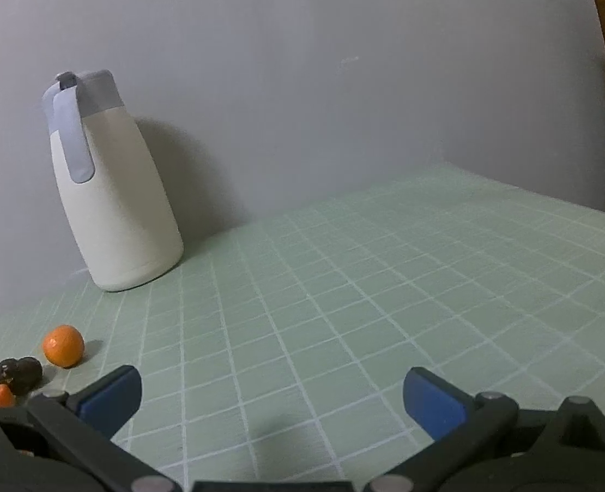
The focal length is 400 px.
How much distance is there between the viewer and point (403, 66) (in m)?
0.574

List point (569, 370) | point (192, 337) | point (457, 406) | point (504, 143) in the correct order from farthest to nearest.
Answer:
point (504, 143) > point (192, 337) > point (569, 370) > point (457, 406)

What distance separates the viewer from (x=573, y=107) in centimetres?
67.2

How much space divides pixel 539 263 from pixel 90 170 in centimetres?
40.5

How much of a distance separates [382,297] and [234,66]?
1.297ft

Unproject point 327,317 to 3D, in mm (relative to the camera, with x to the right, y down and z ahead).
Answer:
(18, 51, 289)

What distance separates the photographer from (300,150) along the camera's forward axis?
574 mm

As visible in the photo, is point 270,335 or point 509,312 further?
point 270,335

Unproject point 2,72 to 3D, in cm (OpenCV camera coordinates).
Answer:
(-42.9, -26.6, 43.6)

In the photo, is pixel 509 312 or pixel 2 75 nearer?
pixel 509 312

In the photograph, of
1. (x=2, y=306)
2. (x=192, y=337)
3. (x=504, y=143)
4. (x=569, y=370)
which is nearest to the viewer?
(x=569, y=370)

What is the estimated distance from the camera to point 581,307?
0.209 m

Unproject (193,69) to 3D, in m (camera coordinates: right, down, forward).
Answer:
(-0.145, -0.246, 0.509)

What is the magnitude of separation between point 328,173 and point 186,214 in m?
0.214

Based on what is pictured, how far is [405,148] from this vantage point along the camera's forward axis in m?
0.609

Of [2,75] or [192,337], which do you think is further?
[2,75]

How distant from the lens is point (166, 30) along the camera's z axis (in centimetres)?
48.5

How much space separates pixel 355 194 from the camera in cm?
57.6

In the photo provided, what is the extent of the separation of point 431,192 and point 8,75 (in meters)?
0.619

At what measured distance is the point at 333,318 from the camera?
28.6 cm

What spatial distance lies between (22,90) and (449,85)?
2.149 feet

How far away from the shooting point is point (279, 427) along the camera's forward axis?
7.68 inches

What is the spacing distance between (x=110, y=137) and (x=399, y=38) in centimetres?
44.3
